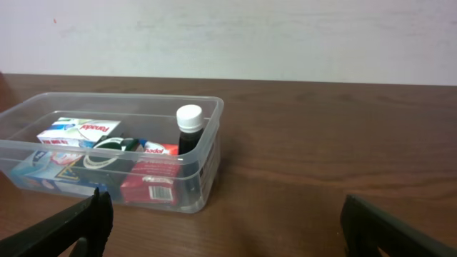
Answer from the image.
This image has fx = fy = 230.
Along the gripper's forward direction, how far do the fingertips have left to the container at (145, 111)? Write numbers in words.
Twenty-six centimetres.
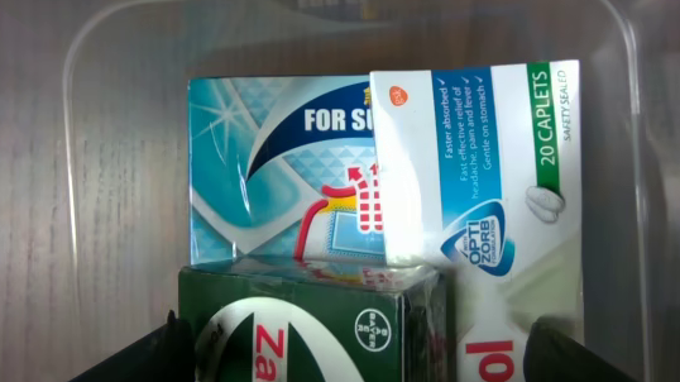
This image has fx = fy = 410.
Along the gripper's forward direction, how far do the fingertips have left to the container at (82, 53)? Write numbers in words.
Nine centimetres.
